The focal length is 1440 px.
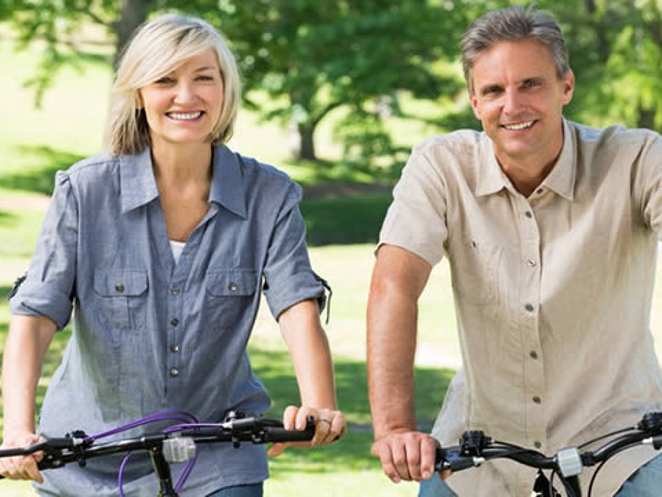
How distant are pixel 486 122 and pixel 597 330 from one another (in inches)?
26.2

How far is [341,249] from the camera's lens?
92.9ft

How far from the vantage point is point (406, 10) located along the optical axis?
2900 cm

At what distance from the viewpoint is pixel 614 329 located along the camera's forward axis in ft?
13.2

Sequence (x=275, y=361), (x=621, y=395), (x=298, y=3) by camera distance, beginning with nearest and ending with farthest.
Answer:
(x=621, y=395) < (x=275, y=361) < (x=298, y=3)

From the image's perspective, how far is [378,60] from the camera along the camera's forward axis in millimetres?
28890

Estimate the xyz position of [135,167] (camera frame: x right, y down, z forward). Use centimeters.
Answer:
(-56, -23, 411)

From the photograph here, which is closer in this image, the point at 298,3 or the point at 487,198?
the point at 487,198

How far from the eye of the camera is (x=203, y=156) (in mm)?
4176

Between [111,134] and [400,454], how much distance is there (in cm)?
138

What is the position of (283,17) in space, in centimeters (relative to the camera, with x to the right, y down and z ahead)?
(-98, -474, 2949)

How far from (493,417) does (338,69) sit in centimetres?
2458

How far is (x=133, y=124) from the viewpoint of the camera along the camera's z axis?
4161mm

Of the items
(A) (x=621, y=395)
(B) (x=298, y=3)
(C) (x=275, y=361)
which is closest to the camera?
(A) (x=621, y=395)

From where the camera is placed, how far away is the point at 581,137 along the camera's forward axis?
13.6ft

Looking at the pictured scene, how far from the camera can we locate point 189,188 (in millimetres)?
4172

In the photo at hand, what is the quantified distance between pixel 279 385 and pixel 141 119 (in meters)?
8.68

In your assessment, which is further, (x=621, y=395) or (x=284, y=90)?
(x=284, y=90)

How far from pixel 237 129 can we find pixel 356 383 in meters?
37.9

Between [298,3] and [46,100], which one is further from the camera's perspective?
[46,100]

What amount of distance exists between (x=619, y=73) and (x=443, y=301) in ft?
40.3

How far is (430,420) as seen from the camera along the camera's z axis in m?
11.2

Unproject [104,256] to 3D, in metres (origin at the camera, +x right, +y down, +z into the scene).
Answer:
(-0.64, 0.02, 4.06)
